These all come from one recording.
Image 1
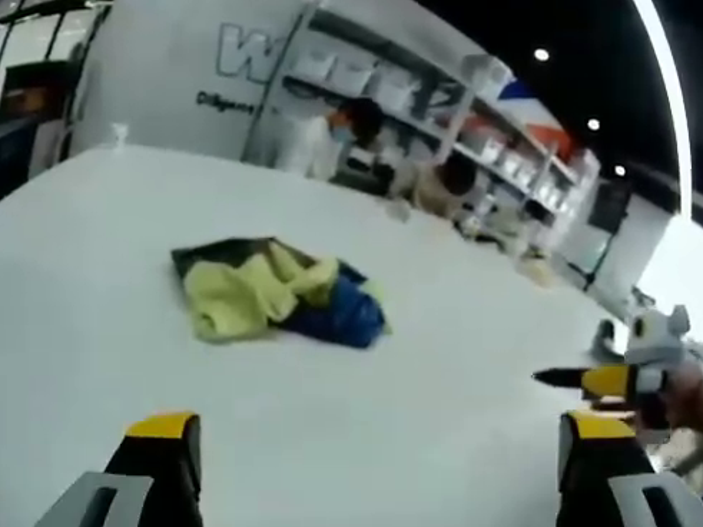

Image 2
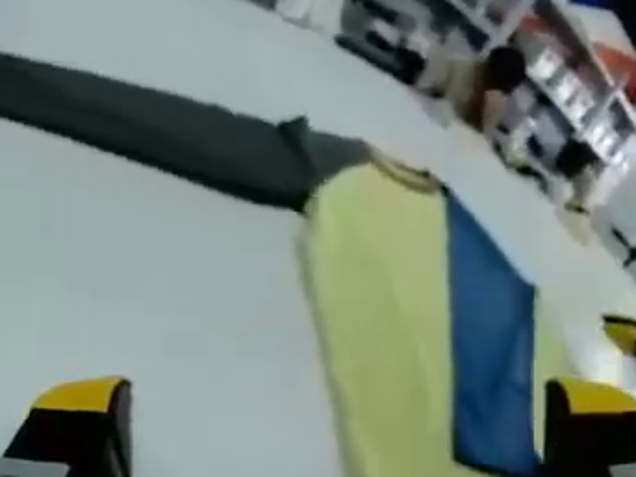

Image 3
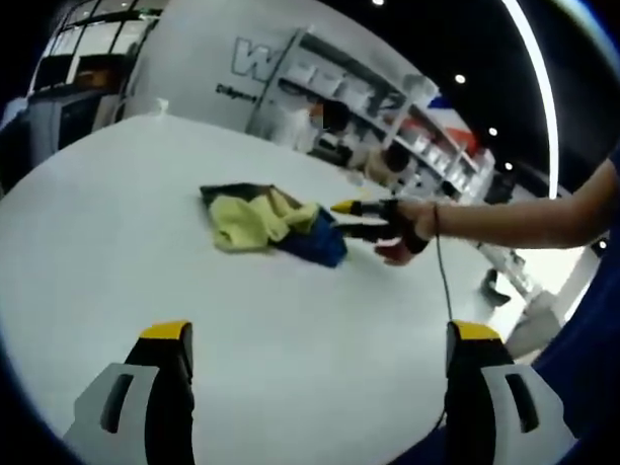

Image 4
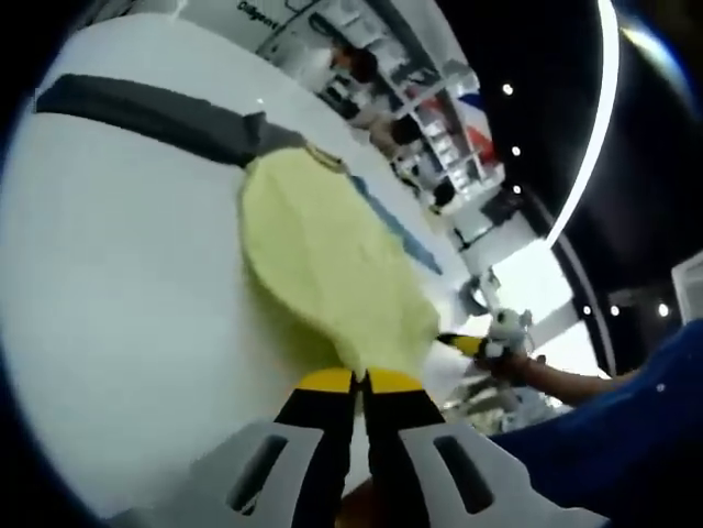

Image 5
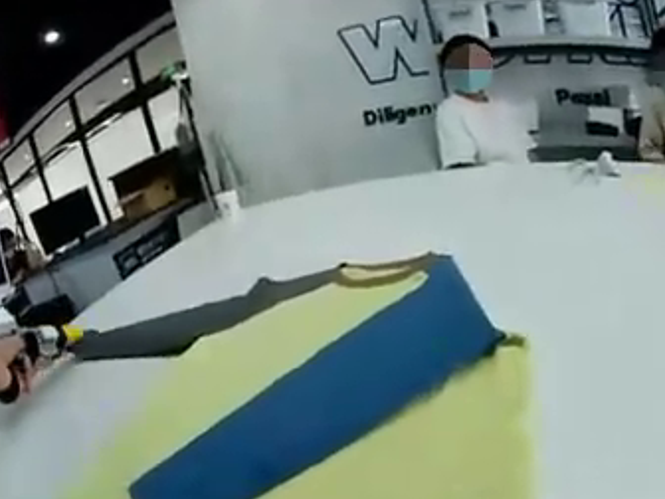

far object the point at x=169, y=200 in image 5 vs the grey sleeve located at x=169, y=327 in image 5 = point at x=169, y=200 in image 5
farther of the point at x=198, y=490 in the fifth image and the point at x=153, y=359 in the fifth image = point at x=153, y=359 in the fifth image
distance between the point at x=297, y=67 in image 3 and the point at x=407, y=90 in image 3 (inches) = 61
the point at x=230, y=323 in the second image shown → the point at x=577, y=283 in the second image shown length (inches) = 19
